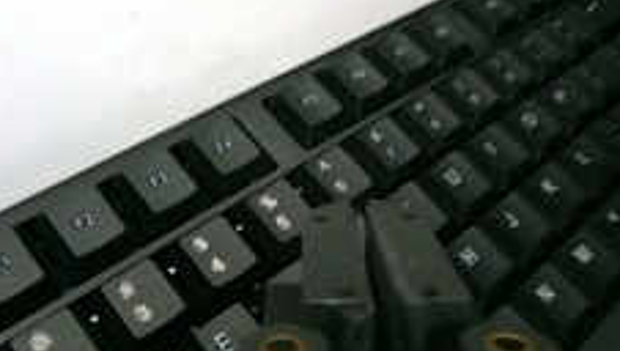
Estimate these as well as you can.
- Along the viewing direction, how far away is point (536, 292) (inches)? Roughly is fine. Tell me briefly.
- In camera coordinates, point (536, 292) has a depth of 6 in.
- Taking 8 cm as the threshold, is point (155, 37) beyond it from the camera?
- Yes.
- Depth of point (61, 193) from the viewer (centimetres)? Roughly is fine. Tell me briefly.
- The range from the camera to point (61, 193) is 13 cm.
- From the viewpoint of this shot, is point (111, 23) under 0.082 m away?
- No.
